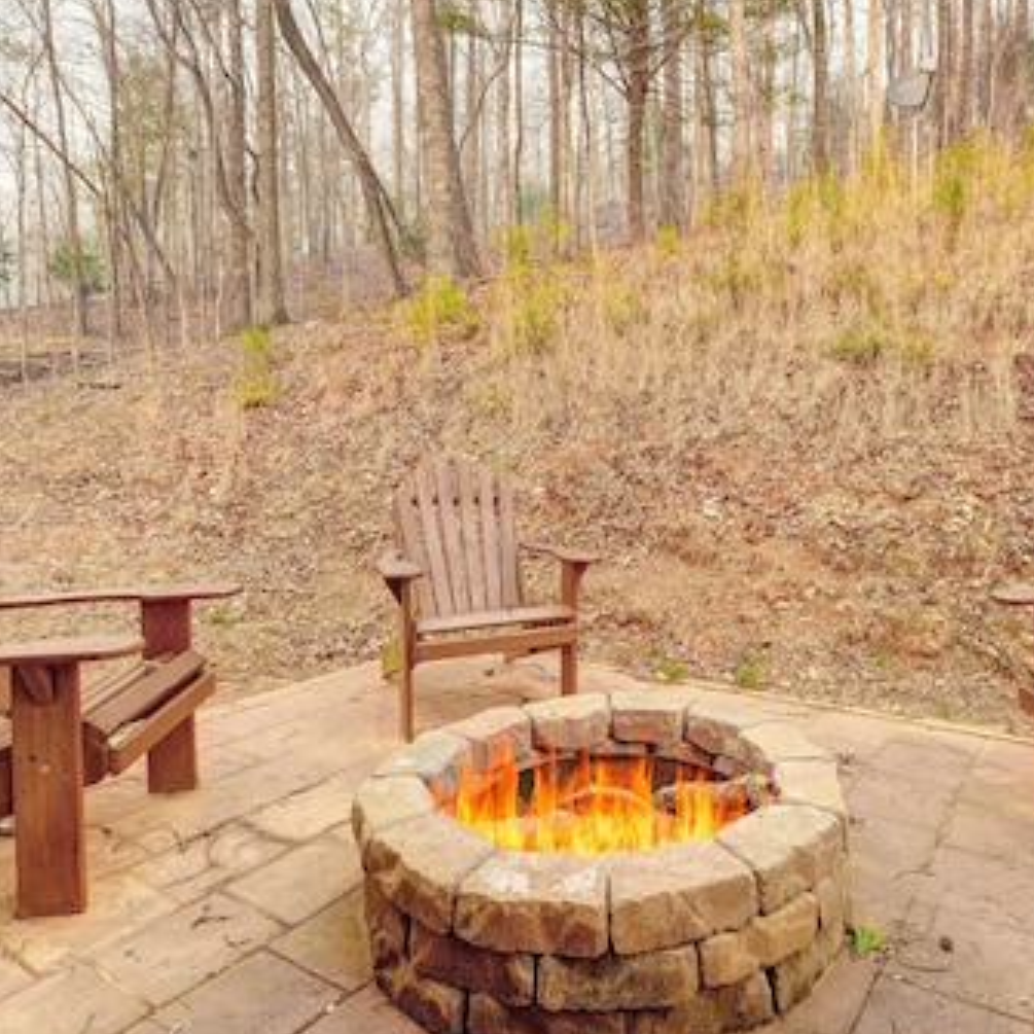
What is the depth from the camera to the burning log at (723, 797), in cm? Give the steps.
Opposite edges: (653, 799), (778, 796)
True size across the view ≈ 31.2 cm
Size in the image = √((778 − 653)² + (799 − 796)²) = 125 px
Focal length ≈ 830 px
Depth = focal length × true size / size in the image = 830 × 31.2 / 125 = 207.2 cm
